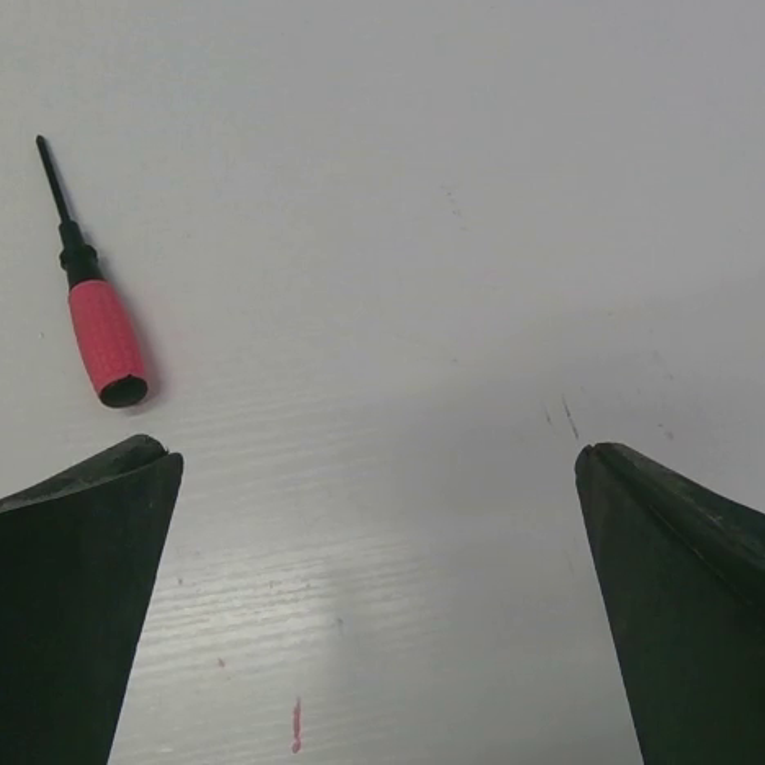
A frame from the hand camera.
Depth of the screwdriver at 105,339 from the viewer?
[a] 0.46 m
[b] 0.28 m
[b]
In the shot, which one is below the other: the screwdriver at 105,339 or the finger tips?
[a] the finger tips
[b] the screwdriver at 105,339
[a]
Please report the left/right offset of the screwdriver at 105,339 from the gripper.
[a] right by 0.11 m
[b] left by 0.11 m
[b]
